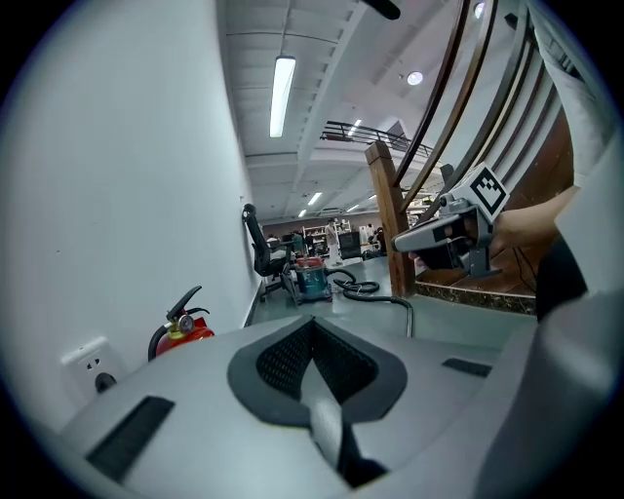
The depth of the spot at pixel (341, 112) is 3.18m.
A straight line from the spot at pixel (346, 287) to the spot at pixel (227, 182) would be 1.52m long.
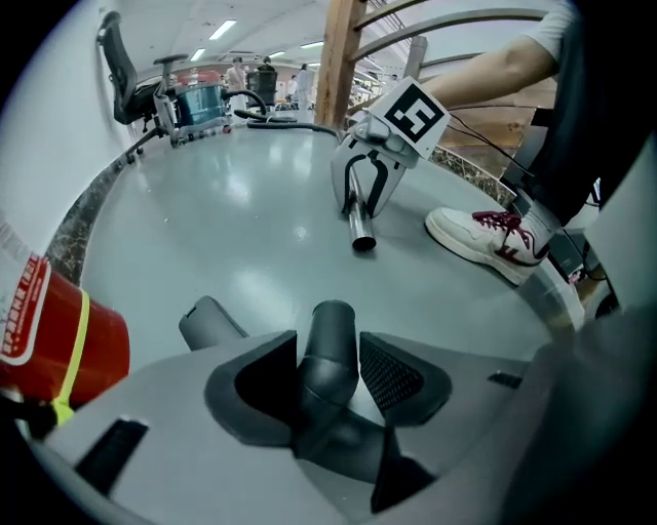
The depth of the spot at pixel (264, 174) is 0.34m.
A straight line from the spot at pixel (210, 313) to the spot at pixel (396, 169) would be 0.30m long.
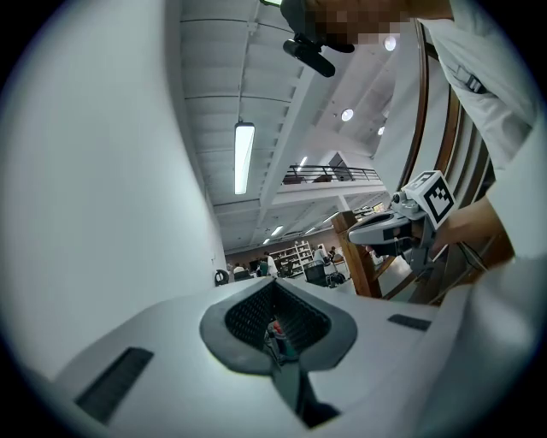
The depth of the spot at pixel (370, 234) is 0.17m.
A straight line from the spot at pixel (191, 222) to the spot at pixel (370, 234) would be 1.23m long.
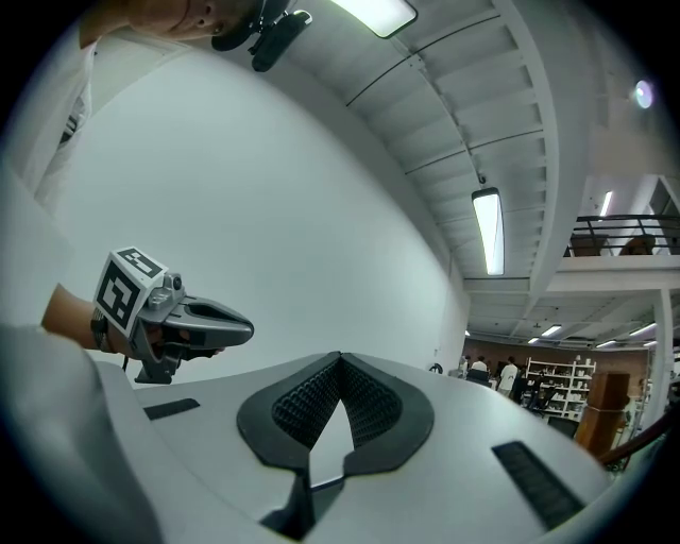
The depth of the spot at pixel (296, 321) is 0.60m.
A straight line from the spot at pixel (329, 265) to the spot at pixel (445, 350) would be 2.20m long.
